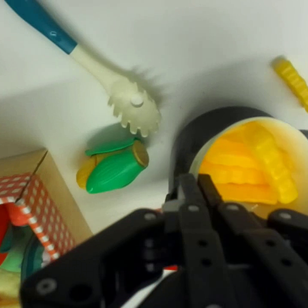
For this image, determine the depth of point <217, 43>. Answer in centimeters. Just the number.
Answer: 25.4
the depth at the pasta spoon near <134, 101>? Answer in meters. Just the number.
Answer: 0.272
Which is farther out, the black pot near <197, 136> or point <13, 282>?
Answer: point <13, 282>
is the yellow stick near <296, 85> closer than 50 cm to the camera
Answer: Yes.
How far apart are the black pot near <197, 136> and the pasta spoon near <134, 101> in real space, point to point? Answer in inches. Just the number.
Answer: 2.5
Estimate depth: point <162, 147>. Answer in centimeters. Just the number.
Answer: 31.4
